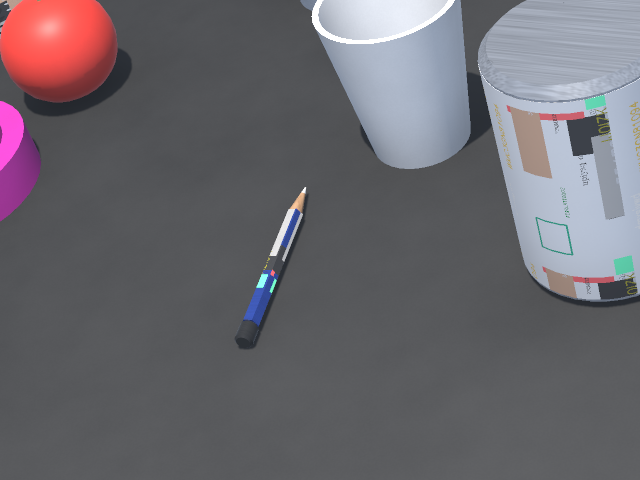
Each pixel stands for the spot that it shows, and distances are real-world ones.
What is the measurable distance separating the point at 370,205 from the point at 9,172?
195 millimetres

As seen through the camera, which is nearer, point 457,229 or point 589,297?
point 589,297

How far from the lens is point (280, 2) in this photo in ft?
2.81

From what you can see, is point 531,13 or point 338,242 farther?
point 338,242

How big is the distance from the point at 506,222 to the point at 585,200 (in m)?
0.09

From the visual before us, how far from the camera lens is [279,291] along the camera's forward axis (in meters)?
0.66

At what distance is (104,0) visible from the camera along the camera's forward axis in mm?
913

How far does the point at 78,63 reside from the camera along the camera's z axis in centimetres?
79.8

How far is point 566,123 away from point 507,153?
38 mm

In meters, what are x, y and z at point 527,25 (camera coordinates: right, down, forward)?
(0.080, -0.083, 0.572)

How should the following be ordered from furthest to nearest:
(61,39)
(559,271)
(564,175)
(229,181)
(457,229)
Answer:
(61,39) > (229,181) > (457,229) > (559,271) > (564,175)

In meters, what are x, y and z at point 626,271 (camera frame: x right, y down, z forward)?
(0.122, 0.013, 0.589)

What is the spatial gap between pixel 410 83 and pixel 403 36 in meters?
0.03

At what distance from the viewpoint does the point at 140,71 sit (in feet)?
2.75

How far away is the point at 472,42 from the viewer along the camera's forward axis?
0.77 m

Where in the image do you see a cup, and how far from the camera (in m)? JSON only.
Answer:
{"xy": [401, 74], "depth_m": 0.661}

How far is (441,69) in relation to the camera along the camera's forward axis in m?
0.67

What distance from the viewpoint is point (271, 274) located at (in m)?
0.66
